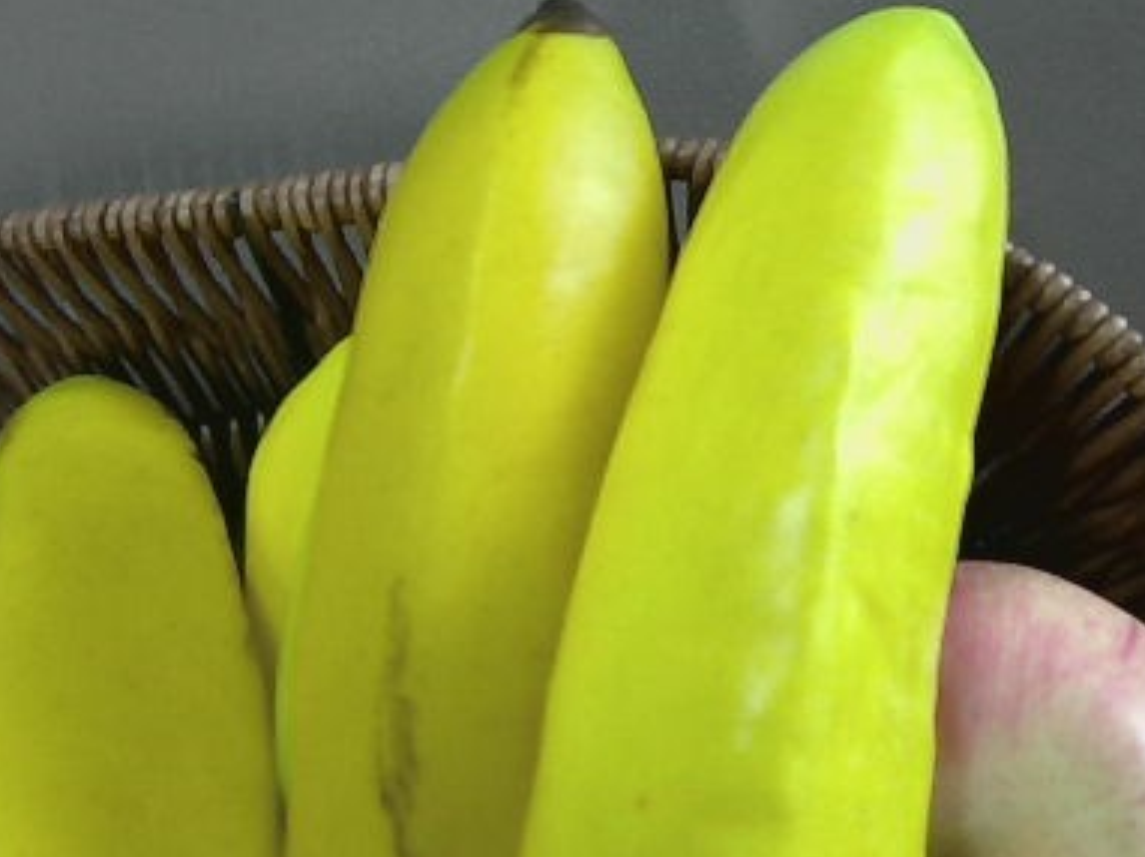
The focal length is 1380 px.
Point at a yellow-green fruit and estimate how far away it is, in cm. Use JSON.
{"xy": [112, 804], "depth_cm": 16.9}
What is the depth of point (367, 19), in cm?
27.2
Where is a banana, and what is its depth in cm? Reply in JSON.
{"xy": [738, 729], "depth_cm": 13.2}
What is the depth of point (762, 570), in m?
0.137
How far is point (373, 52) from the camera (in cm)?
27.1
